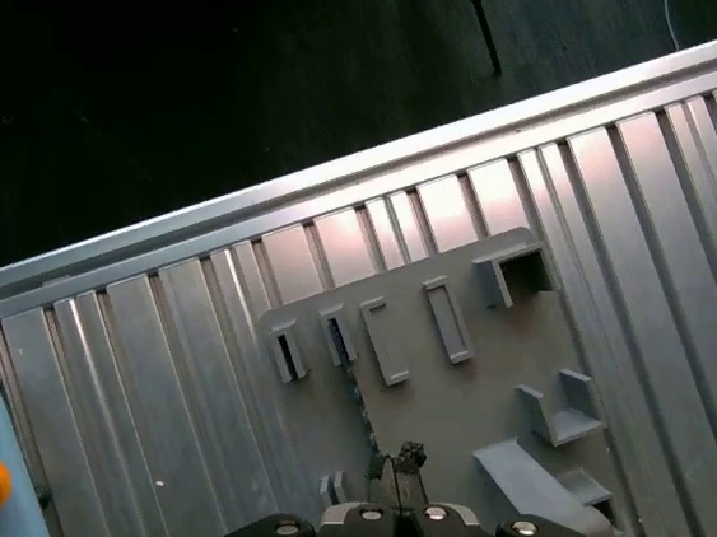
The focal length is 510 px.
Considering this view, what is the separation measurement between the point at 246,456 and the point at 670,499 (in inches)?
12.19

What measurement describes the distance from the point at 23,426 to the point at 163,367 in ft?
0.35

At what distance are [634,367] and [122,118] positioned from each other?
1217 millimetres

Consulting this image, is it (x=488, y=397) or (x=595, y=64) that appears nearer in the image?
(x=488, y=397)

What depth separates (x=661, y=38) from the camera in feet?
4.03

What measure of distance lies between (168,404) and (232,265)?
4.31 inches

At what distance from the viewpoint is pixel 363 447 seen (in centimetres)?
35.7

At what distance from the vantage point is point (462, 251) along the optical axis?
0.36 metres

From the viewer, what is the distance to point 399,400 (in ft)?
1.18

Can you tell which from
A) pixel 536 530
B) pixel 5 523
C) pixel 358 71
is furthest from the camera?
pixel 358 71

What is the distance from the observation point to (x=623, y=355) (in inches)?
14.53

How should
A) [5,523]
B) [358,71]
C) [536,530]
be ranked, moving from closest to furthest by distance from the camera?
[536,530] → [5,523] → [358,71]

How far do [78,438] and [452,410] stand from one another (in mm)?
268

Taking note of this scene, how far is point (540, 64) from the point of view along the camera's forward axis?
1.22 meters

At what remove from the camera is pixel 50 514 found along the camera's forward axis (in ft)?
1.17

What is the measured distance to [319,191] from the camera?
1.235 ft

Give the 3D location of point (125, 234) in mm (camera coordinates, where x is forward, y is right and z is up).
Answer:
(367, -170, 25)

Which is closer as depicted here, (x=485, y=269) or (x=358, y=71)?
(x=485, y=269)

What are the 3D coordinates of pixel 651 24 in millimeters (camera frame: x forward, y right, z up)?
(1231, 725, 604)

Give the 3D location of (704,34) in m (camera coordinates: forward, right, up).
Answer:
(1.228, 0.855, 0.577)

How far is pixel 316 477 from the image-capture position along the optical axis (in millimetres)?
357

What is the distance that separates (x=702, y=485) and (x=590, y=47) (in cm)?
115.3

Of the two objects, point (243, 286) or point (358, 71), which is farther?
point (358, 71)
